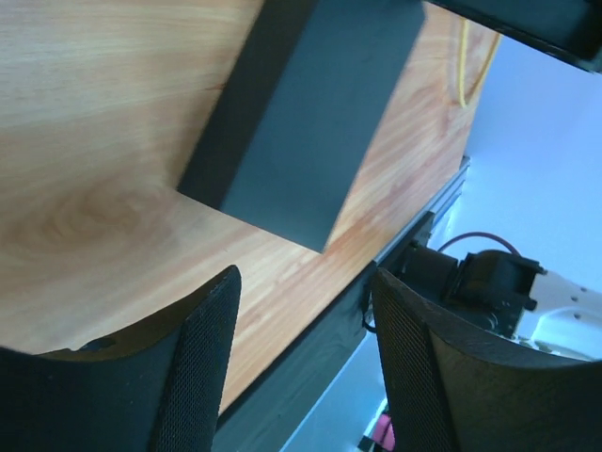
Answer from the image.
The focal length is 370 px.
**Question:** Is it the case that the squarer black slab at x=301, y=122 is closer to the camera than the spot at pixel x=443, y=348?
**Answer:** Nope.

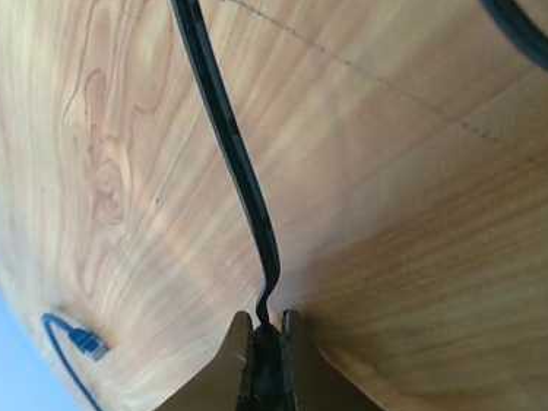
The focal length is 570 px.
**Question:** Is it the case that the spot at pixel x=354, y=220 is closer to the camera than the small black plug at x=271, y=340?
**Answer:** Yep.

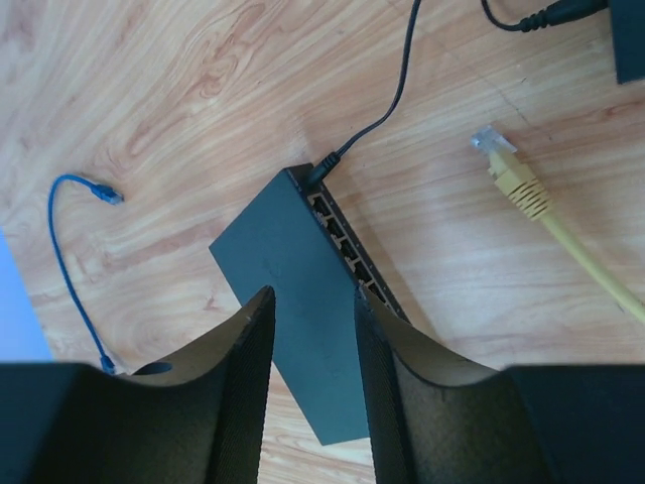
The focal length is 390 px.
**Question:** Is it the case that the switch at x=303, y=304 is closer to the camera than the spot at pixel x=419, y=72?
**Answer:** Nope.

